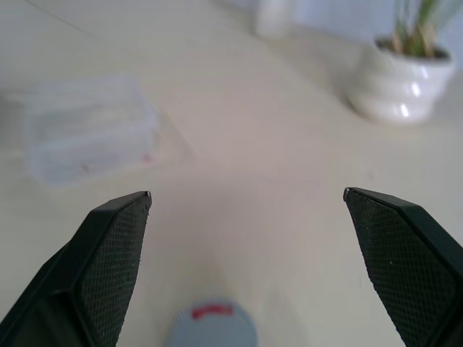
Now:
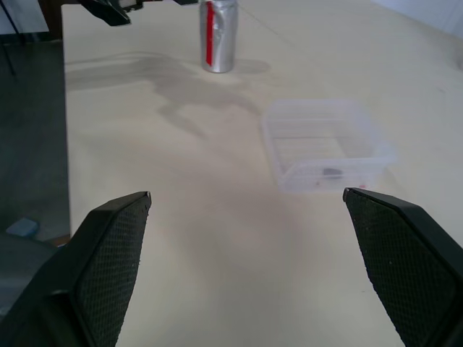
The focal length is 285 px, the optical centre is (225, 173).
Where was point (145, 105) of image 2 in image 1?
out of view
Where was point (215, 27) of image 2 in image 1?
out of view
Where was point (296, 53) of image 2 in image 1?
[109, 48]
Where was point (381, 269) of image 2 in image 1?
on the gripper
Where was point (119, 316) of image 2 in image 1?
on the gripper
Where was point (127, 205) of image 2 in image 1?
on the gripper
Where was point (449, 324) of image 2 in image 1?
on the gripper
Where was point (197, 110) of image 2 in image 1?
out of view
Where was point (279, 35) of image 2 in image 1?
[91, 32]
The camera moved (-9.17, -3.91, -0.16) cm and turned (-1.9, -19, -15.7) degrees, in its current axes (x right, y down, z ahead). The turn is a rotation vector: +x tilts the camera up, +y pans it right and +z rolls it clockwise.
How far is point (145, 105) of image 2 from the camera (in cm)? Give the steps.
In image 1: out of view, so can't triangulate
Depth by eye ≈ 37.1 cm
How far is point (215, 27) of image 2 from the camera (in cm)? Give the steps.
In image 1: out of view, so can't triangulate
Depth by eye ≈ 37.8 cm
